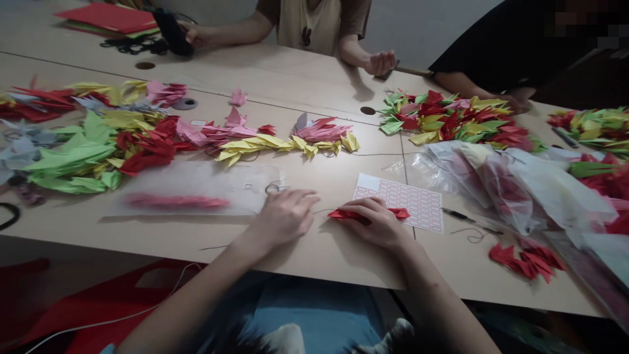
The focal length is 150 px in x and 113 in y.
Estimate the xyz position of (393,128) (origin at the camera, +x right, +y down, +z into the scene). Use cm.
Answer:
(24.6, -19.2, 45.4)

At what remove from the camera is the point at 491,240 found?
0.333m

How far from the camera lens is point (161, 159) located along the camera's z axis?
0.997ft

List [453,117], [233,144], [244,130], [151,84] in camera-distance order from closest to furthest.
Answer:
[233,144], [244,130], [151,84], [453,117]

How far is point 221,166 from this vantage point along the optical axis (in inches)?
12.93

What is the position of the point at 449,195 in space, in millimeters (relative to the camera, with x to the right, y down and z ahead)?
(340, 58, 375)

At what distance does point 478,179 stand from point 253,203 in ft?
1.784

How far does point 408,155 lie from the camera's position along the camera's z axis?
0.424m

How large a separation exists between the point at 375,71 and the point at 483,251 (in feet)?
2.321

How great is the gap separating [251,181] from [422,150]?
1.561 feet

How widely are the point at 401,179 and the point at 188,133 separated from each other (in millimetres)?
506

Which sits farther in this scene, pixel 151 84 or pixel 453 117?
pixel 453 117

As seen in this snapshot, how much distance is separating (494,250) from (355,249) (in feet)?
0.986

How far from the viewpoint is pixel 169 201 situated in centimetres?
26.1

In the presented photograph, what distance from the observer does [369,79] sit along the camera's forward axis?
0.623 meters

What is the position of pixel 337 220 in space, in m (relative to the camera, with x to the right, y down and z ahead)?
(0.053, 0.107, 0.291)

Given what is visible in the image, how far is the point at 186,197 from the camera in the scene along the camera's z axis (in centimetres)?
26.7

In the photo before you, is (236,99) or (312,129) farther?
(236,99)

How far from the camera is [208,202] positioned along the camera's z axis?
0.883 feet

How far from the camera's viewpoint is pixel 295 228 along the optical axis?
215 mm

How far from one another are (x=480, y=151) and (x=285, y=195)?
541 mm

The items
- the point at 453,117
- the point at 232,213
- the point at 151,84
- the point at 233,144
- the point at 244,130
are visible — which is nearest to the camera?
the point at 232,213
